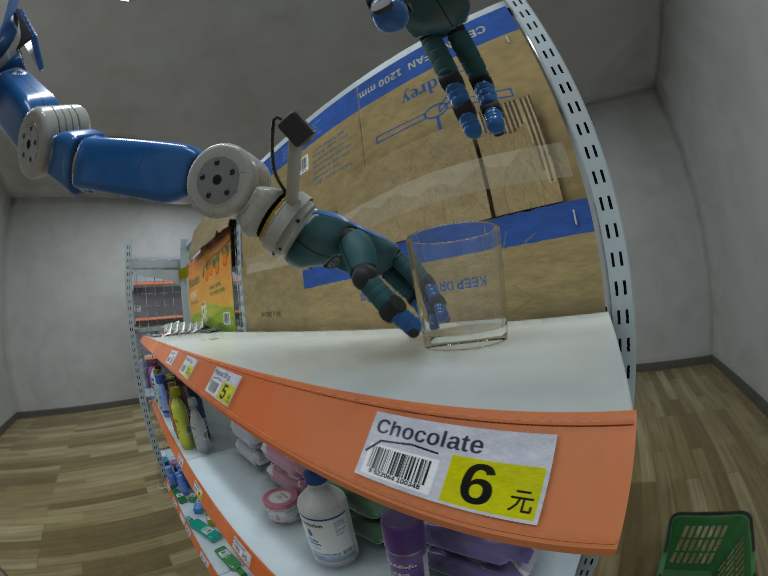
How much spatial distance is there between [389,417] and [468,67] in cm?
23.3

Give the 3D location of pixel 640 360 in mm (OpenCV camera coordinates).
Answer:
(2397, 677, 2019)

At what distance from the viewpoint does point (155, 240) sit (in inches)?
125.29

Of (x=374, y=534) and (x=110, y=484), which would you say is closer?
(x=374, y=534)

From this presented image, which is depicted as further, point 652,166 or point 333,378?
point 652,166

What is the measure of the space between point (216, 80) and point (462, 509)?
8.314 ft

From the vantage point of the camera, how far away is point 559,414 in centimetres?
7.4

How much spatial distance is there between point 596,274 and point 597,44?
2569mm

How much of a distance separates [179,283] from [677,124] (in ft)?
13.382

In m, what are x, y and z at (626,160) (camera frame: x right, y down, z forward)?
(2.303, -1.211, 2.004)

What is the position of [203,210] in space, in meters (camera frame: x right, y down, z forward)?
(-0.157, -0.067, 0.222)

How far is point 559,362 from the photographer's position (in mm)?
132

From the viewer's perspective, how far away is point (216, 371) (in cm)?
24.4

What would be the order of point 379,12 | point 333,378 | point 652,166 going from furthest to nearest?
1. point 652,166
2. point 333,378
3. point 379,12

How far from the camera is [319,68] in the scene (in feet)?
5.745

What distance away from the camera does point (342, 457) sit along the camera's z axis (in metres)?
0.110

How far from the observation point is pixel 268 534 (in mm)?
377

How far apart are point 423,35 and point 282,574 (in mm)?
650

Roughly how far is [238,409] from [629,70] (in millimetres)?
3324

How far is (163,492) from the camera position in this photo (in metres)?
1.100

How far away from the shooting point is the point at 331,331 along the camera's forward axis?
551 millimetres

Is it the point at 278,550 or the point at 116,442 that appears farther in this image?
the point at 116,442

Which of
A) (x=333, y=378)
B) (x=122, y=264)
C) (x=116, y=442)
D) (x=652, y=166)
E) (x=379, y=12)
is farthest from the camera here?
(x=122, y=264)
